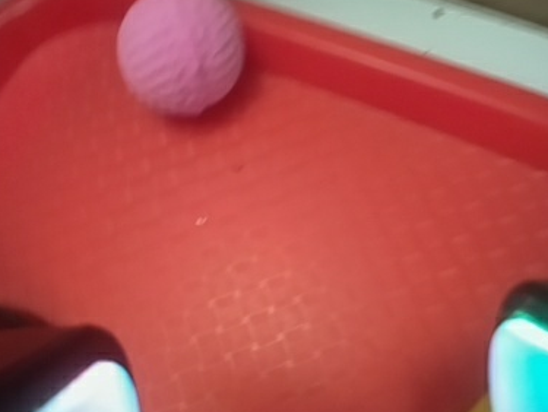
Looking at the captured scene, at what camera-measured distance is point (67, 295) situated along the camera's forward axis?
161 mm

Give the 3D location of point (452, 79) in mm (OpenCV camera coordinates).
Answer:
(57, -40, 148)

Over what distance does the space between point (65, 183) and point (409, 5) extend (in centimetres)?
14.6

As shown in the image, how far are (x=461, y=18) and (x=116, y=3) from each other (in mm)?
135

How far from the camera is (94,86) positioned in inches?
7.37

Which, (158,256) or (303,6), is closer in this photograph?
(158,256)

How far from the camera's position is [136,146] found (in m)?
0.175

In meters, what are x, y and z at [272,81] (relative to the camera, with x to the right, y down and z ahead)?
(-0.001, -0.046, 0.176)

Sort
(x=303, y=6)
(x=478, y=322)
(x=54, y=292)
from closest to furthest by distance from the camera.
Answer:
(x=478, y=322) < (x=54, y=292) < (x=303, y=6)

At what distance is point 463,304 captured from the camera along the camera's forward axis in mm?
141

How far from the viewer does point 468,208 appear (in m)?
0.150

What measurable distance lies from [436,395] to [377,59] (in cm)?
10.4

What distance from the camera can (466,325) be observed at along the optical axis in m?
0.139

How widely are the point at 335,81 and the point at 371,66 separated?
1.5 centimetres

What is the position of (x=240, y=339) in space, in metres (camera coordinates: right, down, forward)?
(-0.010, 0.040, 0.148)

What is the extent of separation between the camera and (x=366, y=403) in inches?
5.38

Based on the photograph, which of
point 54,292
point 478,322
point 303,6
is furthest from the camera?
point 303,6

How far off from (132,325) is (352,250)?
72 mm

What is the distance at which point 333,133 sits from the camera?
16.6 centimetres

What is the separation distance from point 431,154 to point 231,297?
0.080 metres

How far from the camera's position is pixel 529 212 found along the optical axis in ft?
0.481

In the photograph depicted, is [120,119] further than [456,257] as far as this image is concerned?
Yes

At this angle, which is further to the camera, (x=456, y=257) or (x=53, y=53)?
(x=53, y=53)
